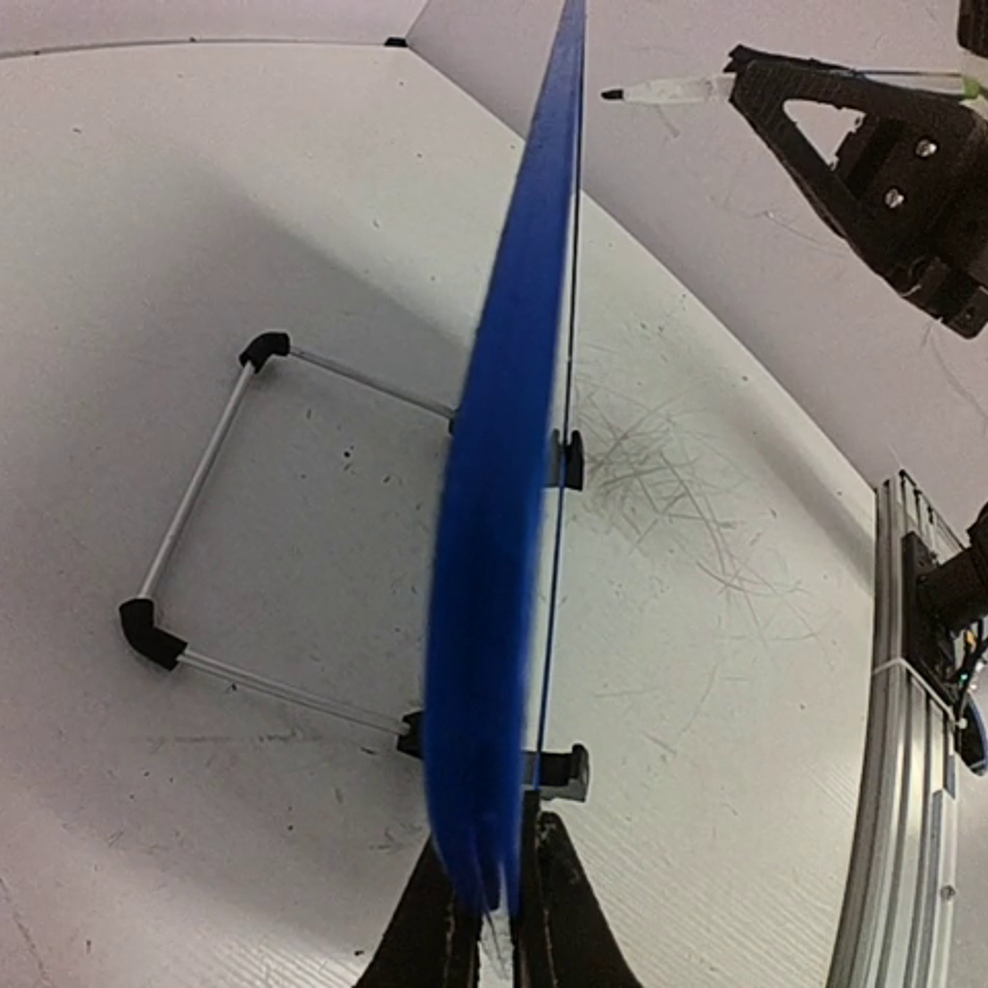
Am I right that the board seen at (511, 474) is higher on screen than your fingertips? Yes.
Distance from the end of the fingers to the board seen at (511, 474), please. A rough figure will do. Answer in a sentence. The gap between the jaw tips and the board seen at (511, 474) is about 7 cm.
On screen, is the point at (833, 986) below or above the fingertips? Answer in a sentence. The point at (833, 986) appears below the fingertips in the image.
